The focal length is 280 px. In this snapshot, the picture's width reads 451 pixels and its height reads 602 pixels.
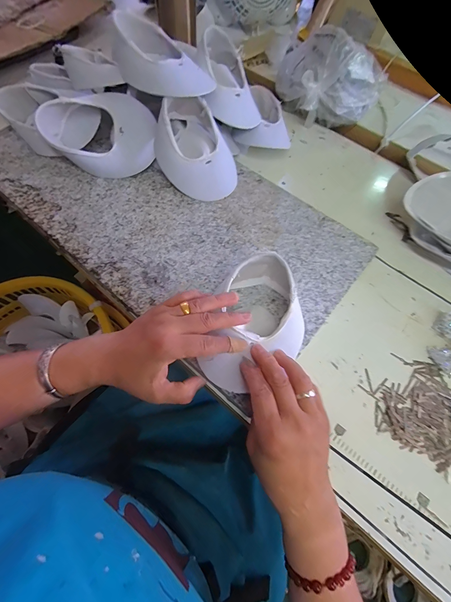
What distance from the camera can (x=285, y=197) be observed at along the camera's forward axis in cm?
43.8

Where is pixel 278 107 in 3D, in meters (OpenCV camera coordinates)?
(0.099, -0.363, 0.521)

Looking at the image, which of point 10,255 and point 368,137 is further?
point 10,255

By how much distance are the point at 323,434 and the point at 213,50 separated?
0.582 meters

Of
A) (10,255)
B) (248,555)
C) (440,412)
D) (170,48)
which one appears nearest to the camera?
(440,412)

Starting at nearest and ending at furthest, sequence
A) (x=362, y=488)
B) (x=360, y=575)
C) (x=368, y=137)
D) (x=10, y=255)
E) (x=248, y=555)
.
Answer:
(x=362, y=488) → (x=248, y=555) → (x=368, y=137) → (x=360, y=575) → (x=10, y=255)

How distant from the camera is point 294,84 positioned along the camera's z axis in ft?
1.708

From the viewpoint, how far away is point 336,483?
0.954 ft

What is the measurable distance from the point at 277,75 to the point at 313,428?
0.661m

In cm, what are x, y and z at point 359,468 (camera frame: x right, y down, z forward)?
(14.4, 18.0, 29.9)

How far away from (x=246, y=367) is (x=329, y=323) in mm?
149

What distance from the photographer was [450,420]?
12.59 inches

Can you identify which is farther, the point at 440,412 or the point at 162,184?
the point at 162,184

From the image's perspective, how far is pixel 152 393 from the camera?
0.273 m

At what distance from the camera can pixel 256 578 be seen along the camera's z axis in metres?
0.372

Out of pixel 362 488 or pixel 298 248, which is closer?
pixel 362 488

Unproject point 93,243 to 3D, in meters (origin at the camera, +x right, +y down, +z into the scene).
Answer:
(-0.182, -0.079, 0.384)

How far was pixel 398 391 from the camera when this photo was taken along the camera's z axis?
335mm

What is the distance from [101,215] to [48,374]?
0.234 m

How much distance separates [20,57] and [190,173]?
477mm

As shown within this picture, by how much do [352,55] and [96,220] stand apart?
49.3 cm

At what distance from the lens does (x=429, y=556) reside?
26.6 cm

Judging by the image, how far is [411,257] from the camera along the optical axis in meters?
0.428
